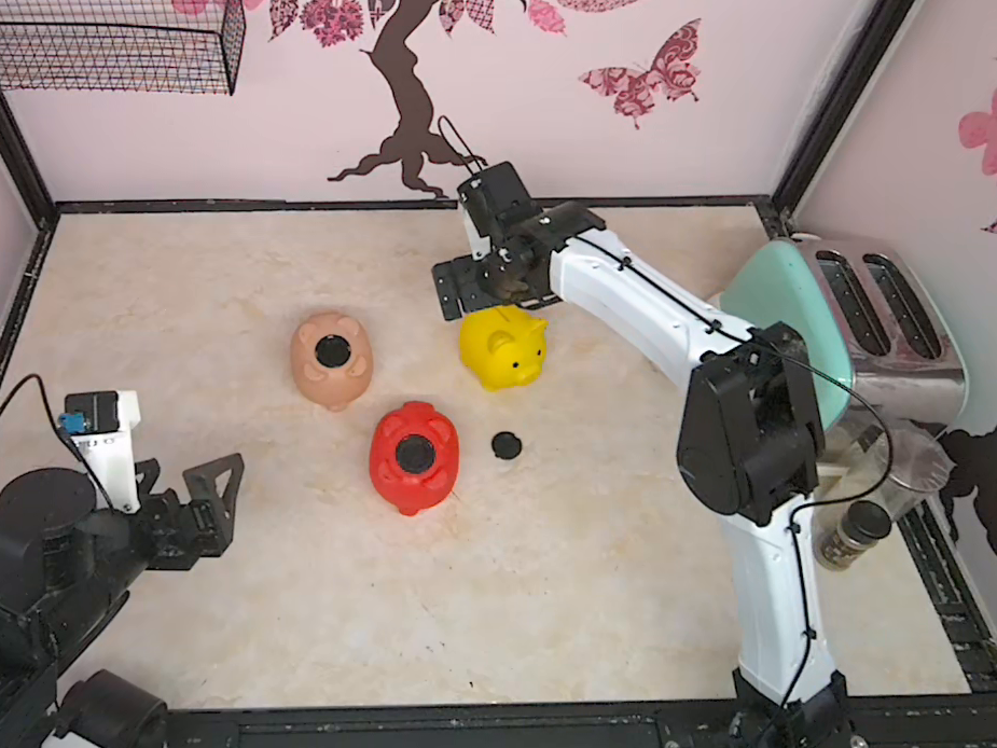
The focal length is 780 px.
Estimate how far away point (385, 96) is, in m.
1.129
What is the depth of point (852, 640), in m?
0.829
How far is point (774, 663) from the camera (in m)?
0.639
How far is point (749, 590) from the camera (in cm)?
63.0
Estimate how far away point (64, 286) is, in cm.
113.7
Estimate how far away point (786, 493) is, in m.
0.601
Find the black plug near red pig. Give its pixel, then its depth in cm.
(414, 453), 86.6 cm
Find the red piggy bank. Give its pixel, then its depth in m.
(414, 453), 0.866 m
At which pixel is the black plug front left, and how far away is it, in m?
(332, 350), 0.951 m
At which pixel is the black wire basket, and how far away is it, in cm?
(156, 31), 82.5 cm
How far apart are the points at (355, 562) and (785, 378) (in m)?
0.518
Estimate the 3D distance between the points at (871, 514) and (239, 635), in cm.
67.4
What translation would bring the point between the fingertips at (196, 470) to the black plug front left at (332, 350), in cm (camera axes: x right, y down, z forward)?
9.9, -7.9, 26.8
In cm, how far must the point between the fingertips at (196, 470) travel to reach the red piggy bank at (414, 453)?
27.0
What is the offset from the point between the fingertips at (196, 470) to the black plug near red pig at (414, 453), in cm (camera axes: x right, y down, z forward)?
19.6, 2.6, 18.3
